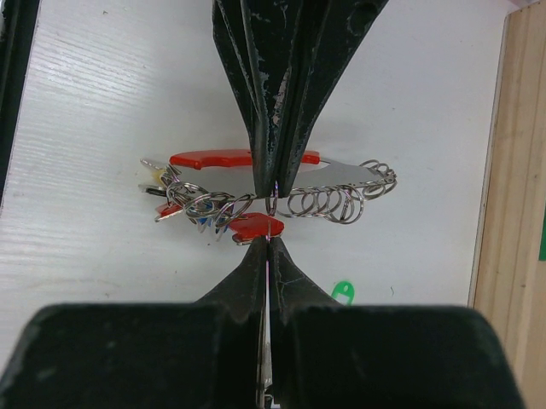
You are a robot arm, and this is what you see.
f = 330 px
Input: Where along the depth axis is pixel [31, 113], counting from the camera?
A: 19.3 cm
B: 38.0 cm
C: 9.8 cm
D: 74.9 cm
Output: A
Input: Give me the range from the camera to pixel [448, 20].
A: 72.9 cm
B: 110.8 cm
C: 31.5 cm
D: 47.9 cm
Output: C
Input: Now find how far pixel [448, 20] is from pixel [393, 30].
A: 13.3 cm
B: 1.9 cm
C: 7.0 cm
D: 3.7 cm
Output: C
